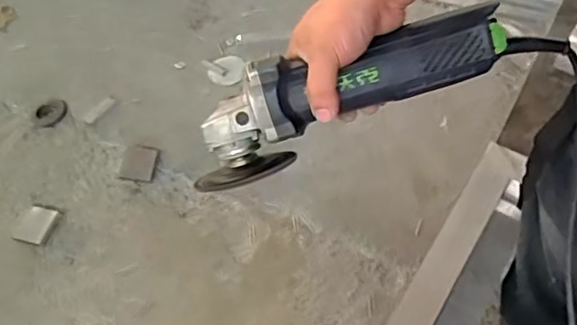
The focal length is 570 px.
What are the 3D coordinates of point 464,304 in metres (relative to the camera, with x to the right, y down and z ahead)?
(0.244, 0.197, 0.794)

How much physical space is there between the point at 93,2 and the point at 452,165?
1279mm

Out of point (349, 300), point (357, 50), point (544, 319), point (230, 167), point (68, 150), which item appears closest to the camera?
point (357, 50)

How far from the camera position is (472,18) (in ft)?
1.539

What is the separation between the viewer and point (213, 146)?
50.5 cm

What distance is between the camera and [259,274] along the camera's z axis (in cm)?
133.3

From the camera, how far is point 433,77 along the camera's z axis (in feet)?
1.573

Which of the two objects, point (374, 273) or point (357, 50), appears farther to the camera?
point (374, 273)

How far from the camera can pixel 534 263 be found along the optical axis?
2.623ft

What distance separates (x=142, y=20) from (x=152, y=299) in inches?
37.32

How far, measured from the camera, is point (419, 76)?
1.569 feet

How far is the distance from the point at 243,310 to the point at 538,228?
722mm

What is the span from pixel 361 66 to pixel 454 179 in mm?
1119

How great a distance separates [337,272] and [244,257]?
0.222 metres

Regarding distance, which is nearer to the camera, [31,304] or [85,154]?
[31,304]

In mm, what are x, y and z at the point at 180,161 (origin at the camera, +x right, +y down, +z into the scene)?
(-284, -3, 1509)

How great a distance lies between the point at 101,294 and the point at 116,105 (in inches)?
22.51

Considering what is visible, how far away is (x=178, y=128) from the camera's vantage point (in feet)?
5.095

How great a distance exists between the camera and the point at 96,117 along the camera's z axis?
5.248ft

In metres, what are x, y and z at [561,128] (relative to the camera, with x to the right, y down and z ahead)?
(0.268, -0.033, 0.562)

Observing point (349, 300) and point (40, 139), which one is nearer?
point (349, 300)

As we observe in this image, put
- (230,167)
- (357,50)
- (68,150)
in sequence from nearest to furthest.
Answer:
(357,50), (230,167), (68,150)

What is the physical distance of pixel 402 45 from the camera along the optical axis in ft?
1.561
